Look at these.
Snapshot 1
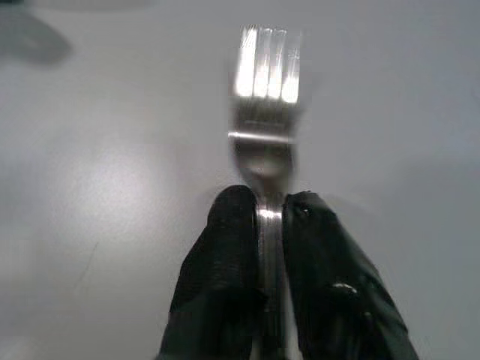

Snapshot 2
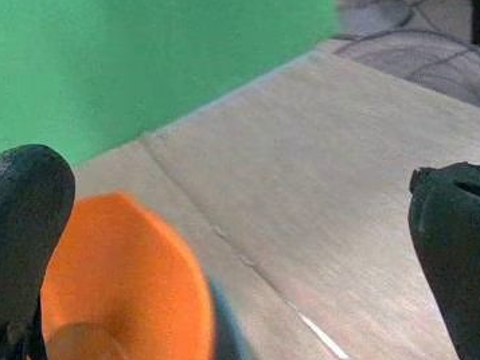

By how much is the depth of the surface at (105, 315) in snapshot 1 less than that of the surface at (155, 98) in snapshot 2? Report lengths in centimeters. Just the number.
39
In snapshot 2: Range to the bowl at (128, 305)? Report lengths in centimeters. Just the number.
29
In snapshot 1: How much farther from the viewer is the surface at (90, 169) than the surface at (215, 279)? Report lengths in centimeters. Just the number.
5
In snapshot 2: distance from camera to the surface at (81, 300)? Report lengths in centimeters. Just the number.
31
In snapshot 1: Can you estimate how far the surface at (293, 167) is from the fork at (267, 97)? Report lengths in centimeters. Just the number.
3
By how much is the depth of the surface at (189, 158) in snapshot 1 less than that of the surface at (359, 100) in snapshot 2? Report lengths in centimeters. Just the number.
36
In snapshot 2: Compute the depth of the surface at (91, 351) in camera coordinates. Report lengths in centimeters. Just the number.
29
